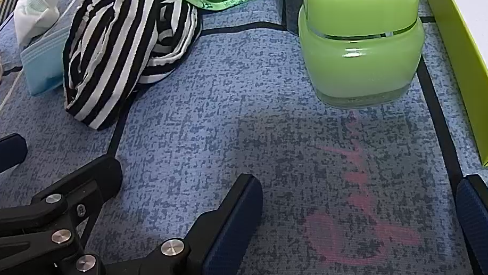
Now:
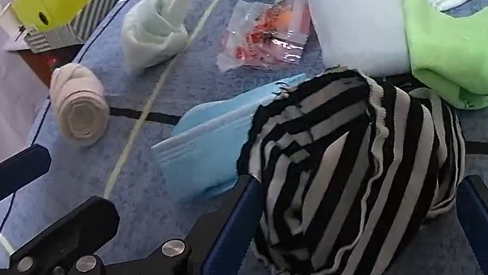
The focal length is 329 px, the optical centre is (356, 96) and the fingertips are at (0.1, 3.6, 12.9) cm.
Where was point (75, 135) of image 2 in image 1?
out of view
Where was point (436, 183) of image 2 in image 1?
[155, 29]
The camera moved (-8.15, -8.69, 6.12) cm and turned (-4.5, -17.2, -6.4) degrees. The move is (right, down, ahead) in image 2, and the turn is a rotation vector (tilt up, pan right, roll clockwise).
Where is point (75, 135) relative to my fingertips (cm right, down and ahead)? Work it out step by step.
Same point in image 1: out of view, so can't triangulate
Estimated depth: about 17.0 cm
Right of the camera: about -20.2 cm
Down from the camera: about 2.7 cm
Offset = (right, down, depth) - fingertips = (-20.2, 2.7, 17.0) - (0.1, 3.6, 12.9) = (-20.3, -0.9, 4.1) cm
Between the fingers? no
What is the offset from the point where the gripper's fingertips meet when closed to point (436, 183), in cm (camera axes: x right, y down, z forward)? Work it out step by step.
Same point in image 1: (155, 29)
Lens distortion: too large to triangulate
Estimated depth: about 11.0 cm
Right of the camera: about 2.8 cm
Down from the camera: about 3.0 cm
Offset = (right, down, depth) - fingertips = (2.8, 3.0, 11.0) - (0.1, 3.6, 12.9) = (2.7, -0.6, -1.9) cm
Between the fingers? maybe
